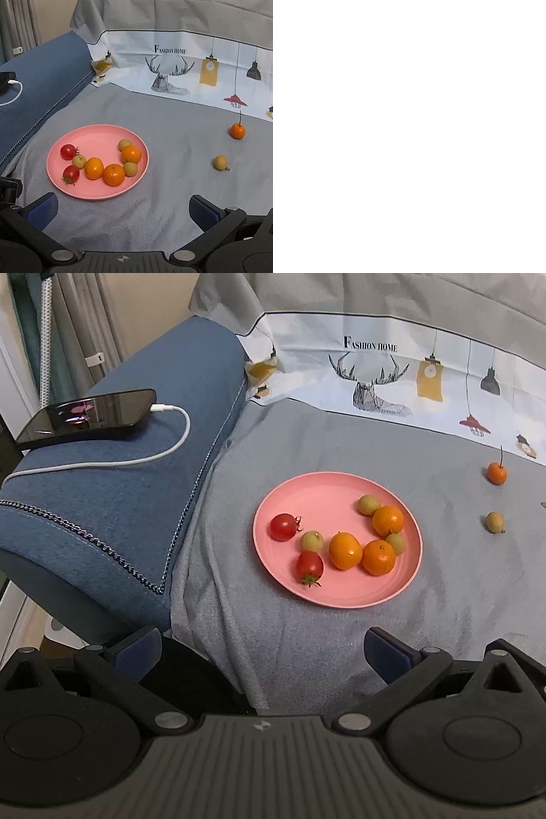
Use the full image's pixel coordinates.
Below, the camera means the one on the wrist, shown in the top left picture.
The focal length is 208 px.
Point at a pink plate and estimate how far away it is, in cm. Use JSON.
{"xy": [81, 138], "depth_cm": 45.2}
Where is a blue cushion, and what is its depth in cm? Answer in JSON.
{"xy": [37, 91], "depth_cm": 45.0}
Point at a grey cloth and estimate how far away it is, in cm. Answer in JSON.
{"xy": [181, 133], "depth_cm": 47.7}
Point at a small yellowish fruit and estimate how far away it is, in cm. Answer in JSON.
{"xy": [220, 162], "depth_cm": 37.9}
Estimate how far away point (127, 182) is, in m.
0.367
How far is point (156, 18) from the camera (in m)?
0.618
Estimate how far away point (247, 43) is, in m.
0.556
